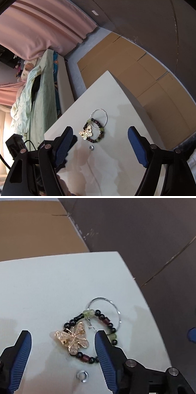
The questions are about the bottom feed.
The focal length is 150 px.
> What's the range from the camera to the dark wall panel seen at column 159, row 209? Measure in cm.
Close to 49.5 cm.
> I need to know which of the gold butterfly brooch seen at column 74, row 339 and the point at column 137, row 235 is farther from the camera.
The more distant is the point at column 137, row 235.
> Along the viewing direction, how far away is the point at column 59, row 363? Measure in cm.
14.1 cm or so.
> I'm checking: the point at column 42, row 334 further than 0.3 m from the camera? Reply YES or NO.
NO
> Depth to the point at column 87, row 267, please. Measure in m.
Maybe 0.218 m.
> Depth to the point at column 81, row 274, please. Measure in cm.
It's roughly 20.7 cm from the lens.
